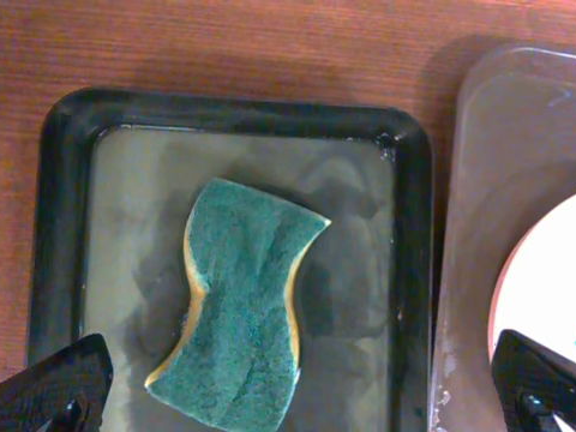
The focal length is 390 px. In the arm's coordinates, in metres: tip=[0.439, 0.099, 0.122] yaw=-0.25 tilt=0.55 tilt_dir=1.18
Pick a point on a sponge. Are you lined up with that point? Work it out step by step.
Sponge: at (241, 305)
Where the gripper would land: (284, 302)
Gap right in the image ≈ -0.020 m
Gap up in the image ≈ -0.001 m
Image right, in the arm's axes = (cos(yaw), sin(yaw)) = (cos(-0.25), sin(-0.25)) = (0.969, -0.247)
Image up, in the arm's axes = (-sin(yaw), cos(yaw)) = (0.247, 0.969)
Move = gap right × image right + gap up × image up = -0.020 × (0.969, -0.247) + (-0.001) × (0.247, 0.969) = (-0.020, 0.004) m
New position = tip + move = (0.439, 0.099) + (-0.020, 0.004) = (0.419, 0.103) m
Distance to move = √((-0.020)² + 0.004²) = 0.02040 m
Lined up (within 0.02 m)? 0.02040 ≥ 0.02, so no
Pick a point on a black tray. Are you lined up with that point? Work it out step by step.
Black tray: at (61, 241)
Where the gripper would land: (284, 302)
Gap right in the image ≈ -0.112 m
Gap up in the image ≈ 0.029 m
Image right, in the arm's axes = (cos(yaw), sin(yaw)) = (cos(-0.25), sin(-0.25)) = (0.969, -0.247)
Image up, in the arm's axes = (-sin(yaw), cos(yaw)) = (0.247, 0.969)
Move = gap right × image right + gap up × image up = -0.112 × (0.969, -0.247) + 0.029 × (0.247, 0.969) = (-0.101, 0.056) m
New position = tip + move = (0.439, 0.099) + (-0.101, 0.056) = (0.338, 0.155) m
Distance to move = √((-0.101)² + 0.056²) = 0.115 m
Lined up (within 0.02 m)? 0.115 ≥ 0.02, so no
